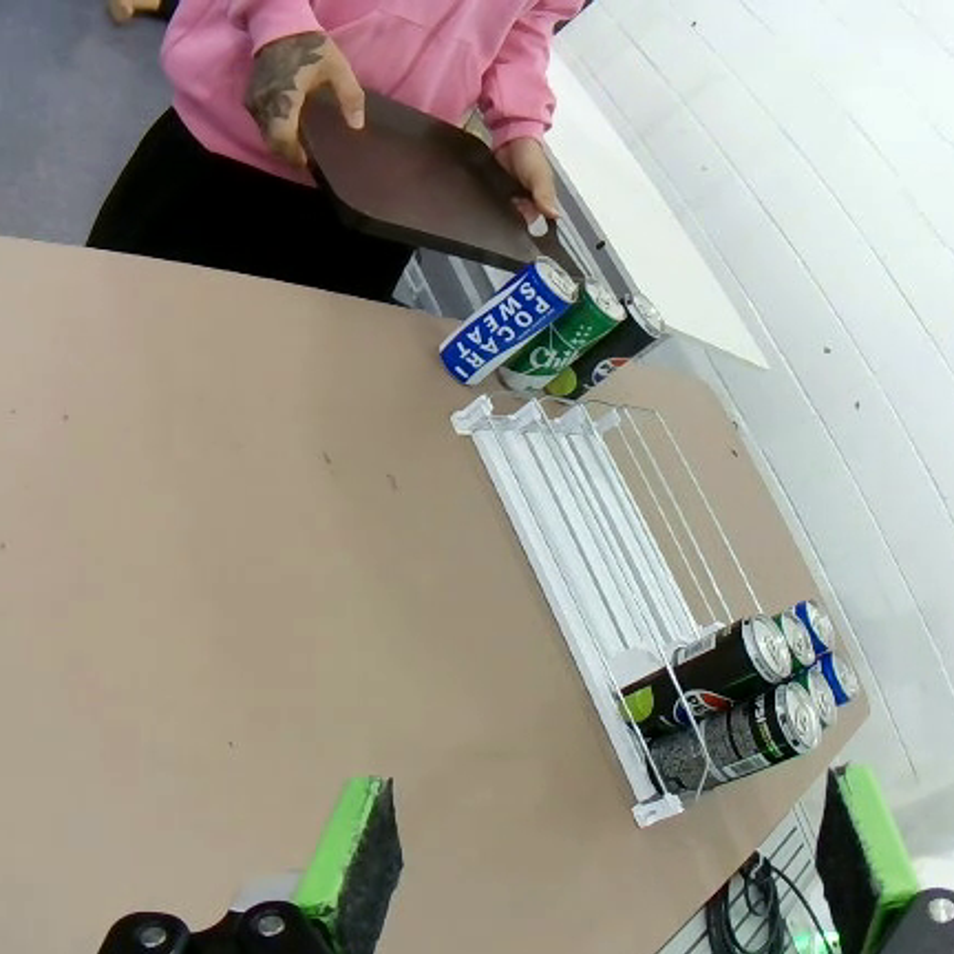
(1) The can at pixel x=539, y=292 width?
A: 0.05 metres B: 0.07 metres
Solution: A
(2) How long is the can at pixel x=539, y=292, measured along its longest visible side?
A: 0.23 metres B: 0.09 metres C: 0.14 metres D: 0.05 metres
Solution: C
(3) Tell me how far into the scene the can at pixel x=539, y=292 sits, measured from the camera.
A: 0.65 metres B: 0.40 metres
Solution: A
